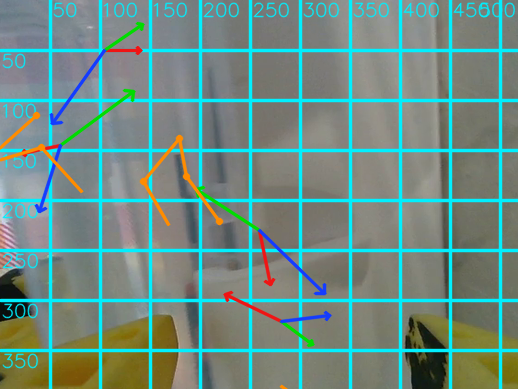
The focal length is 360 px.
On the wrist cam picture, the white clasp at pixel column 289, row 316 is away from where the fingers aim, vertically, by 1mm up.
